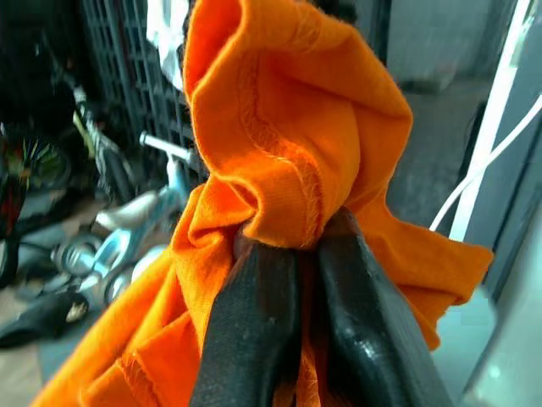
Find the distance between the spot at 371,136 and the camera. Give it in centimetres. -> about 8.5 cm
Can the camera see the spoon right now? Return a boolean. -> false
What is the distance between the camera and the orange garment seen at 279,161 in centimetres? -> about 6.8 cm
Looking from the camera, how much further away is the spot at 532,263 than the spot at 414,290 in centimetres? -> about 46.5 cm
